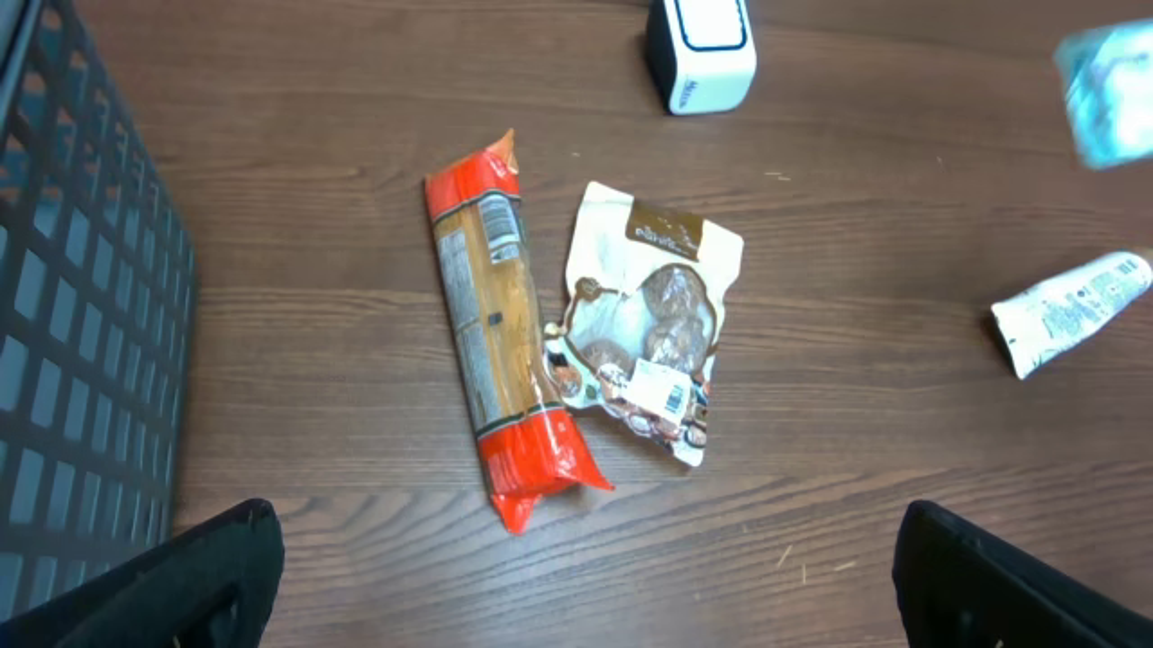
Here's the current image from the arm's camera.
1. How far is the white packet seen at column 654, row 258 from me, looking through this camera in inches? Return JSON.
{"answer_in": 19.8}
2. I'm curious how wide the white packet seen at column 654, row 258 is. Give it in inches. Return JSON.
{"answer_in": 5.0}
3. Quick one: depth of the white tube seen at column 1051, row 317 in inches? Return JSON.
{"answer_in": 21.6}
